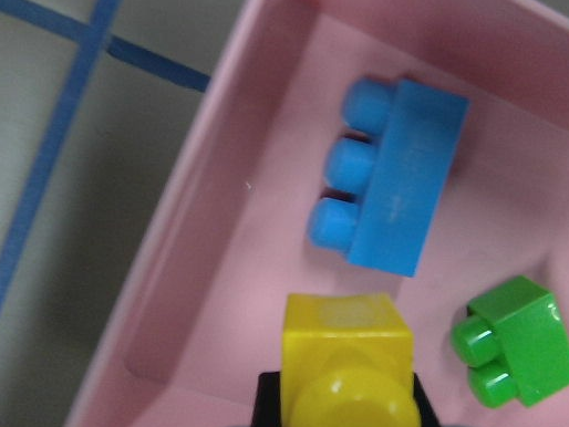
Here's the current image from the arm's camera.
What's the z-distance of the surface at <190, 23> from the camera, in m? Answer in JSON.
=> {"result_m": 0.259}
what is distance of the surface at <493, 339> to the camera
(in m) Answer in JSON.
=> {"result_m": 0.288}
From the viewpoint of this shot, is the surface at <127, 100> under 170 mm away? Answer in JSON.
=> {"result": false}
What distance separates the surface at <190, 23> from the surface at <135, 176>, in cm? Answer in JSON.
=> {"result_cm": 8.3}
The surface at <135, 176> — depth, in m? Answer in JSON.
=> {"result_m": 0.270}
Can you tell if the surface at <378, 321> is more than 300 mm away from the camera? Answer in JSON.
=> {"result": false}
